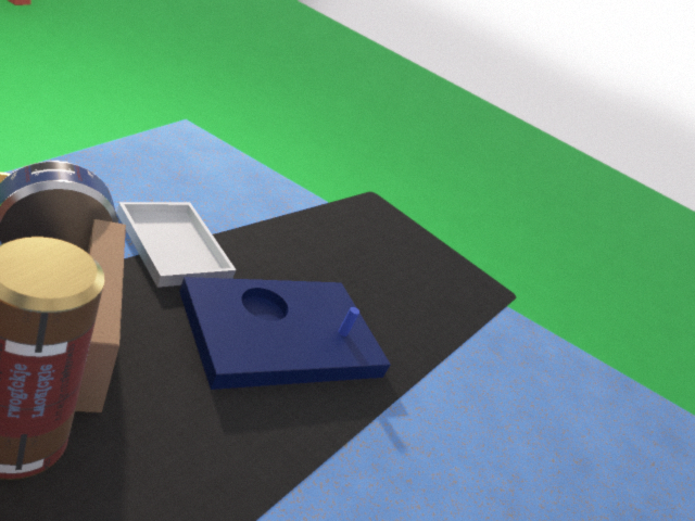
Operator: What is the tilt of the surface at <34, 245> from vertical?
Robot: About 90°.
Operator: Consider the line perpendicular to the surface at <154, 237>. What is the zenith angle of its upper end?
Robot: About 0°.
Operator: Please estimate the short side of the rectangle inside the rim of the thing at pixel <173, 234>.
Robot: About 7 centimetres.
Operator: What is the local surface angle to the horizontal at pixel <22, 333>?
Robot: About 90°.
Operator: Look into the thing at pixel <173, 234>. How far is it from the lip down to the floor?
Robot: About 1 centimetre.
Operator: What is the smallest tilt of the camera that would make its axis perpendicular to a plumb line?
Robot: About 30°.
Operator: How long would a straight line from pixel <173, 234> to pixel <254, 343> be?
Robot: About 16 centimetres.
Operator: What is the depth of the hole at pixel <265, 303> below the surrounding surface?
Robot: About 1 centimetre.
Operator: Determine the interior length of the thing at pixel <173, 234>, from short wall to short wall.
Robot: About 10 centimetres.
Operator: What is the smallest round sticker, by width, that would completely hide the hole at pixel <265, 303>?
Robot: About 4 centimetres.
